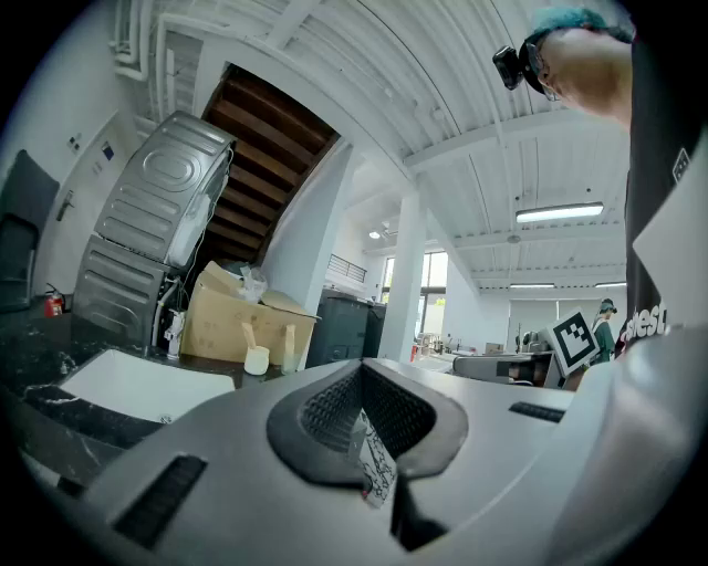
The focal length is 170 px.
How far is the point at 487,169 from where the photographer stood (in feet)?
4.600

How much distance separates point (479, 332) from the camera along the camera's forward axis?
4577 millimetres

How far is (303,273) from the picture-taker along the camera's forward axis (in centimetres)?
117.9

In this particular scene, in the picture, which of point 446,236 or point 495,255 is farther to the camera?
point 495,255

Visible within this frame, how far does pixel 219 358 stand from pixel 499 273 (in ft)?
17.405

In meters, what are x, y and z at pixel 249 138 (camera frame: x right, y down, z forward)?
(-1.042, -1.392, 1.175)

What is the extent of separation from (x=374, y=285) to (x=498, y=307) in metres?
4.181

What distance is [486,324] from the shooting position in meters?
4.523

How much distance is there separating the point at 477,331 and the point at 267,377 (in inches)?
238.74

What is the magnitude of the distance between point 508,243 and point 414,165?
2.227m

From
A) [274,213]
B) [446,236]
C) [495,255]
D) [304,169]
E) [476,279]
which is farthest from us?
[476,279]

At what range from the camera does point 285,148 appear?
1.322 meters

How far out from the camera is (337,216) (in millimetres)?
1217

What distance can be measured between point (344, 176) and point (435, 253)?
159.78 inches

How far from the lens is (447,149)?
124.1 centimetres

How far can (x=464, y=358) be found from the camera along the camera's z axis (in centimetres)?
19.6

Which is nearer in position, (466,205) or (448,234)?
(466,205)

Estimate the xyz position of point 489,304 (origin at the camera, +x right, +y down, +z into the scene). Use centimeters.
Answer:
(439.2, 80.0, 461.7)

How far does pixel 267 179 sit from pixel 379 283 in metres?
3.295

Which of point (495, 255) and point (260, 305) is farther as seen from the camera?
point (495, 255)

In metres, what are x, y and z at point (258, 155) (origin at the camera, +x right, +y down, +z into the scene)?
(-0.991, -1.275, 1.321)

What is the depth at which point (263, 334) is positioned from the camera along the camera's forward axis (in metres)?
0.640

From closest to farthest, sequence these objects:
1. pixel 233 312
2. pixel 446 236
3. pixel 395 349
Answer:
pixel 233 312
pixel 395 349
pixel 446 236
